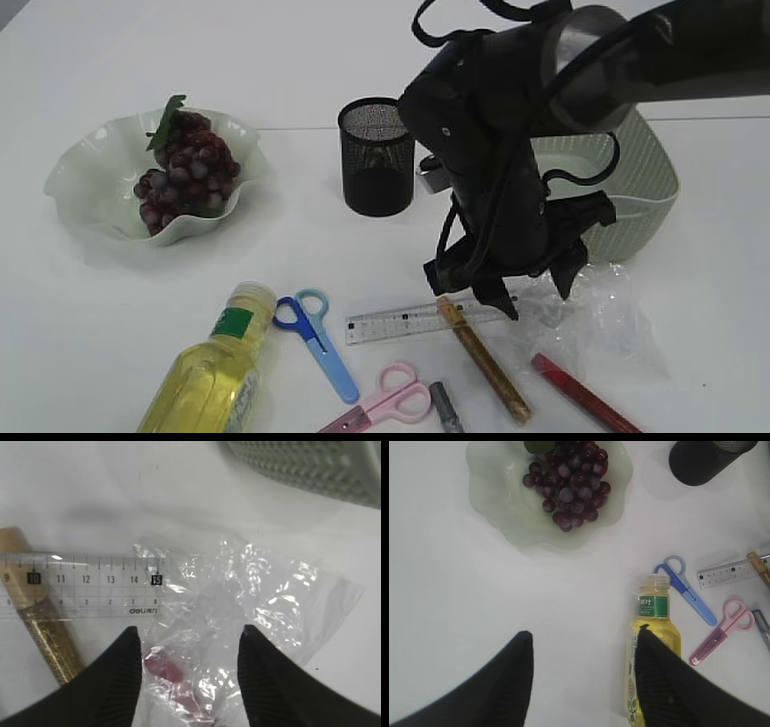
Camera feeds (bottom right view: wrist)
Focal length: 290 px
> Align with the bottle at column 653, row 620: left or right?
Right
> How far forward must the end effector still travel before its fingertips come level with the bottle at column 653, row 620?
24.3 cm
